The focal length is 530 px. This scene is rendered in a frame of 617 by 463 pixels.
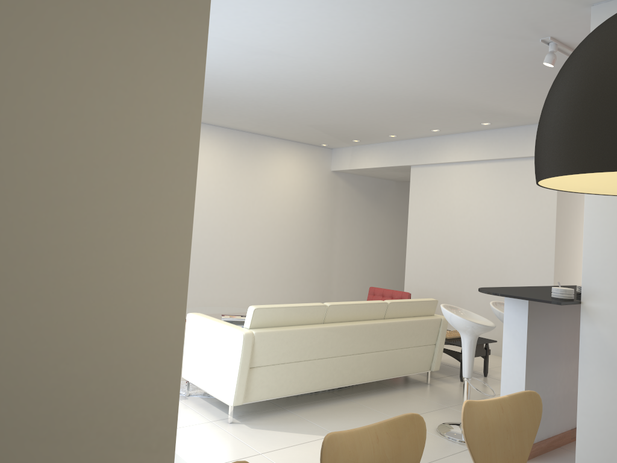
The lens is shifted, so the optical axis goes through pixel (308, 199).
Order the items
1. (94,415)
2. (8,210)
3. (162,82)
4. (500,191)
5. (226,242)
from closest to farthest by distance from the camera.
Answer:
(8,210), (94,415), (162,82), (500,191), (226,242)

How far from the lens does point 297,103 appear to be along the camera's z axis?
6.95m

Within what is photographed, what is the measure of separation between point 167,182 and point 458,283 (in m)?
6.68

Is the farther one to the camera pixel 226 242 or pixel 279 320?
pixel 226 242

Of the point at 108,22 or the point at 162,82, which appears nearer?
the point at 108,22

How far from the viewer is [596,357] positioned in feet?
11.1

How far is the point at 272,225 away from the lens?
374 inches

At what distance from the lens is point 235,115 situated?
7907mm

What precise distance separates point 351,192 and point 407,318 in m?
5.53

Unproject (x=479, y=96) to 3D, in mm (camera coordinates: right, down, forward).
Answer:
(1932, -1167, 6033)

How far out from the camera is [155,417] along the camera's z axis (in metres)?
2.06

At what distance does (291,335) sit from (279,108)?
374 centimetres

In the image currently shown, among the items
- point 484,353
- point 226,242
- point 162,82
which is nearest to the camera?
point 162,82

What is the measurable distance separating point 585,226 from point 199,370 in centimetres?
323

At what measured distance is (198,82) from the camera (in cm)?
219

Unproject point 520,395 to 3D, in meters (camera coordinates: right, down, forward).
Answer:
(0.94, 0.87, 2.38)

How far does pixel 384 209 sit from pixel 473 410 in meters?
9.20

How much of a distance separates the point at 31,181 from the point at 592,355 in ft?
10.9

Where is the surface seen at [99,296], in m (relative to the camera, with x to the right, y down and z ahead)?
(-0.76, 0.35, 1.93)

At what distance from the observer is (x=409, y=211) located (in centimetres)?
888

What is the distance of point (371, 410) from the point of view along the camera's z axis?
15.6 feet

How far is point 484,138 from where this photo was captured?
7.79 m
